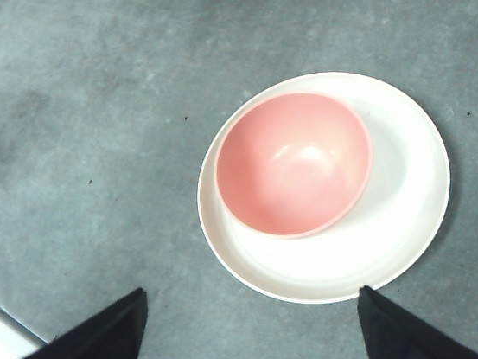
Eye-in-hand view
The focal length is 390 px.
> From the white plate at <392, 224>, which vertical direction in the image leads to the bowl at <294, 159>? Say up or down.
up
> one word, left or right: which side of the white plate at <392, 224> is the bowl at <294, 159> on in the picture?
left
